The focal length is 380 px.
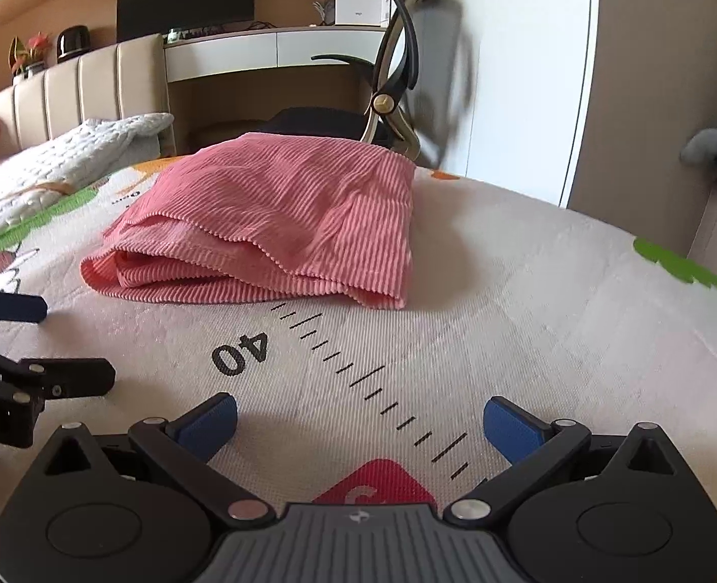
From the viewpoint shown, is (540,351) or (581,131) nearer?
(540,351)

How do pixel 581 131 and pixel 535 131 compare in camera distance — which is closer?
pixel 581 131

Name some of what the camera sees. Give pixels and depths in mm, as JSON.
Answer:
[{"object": "ruler scale", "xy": [354, 367], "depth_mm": 173}, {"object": "grey quilt", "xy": [66, 165], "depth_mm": 614}, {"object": "padded headboard", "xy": [86, 88], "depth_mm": 1034}]

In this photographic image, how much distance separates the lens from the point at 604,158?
0.549 metres

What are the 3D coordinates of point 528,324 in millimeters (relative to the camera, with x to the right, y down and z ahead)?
(95, 17, 196)

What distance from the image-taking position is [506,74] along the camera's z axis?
2.216 ft

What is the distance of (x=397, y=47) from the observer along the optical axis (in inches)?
32.08

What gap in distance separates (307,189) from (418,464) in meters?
0.184

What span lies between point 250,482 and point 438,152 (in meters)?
1.105

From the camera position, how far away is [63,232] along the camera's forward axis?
0.368m

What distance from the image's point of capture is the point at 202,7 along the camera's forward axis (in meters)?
1.281

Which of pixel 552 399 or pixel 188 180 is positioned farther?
pixel 188 180

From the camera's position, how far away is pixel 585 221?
30.1 centimetres

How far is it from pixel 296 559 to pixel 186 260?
0.178 metres

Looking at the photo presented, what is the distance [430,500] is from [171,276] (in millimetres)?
185

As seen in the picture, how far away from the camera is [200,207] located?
210 mm

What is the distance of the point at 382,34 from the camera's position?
4.100 ft

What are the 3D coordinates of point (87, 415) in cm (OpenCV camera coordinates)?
(-13.0, 5.7, 14.1)
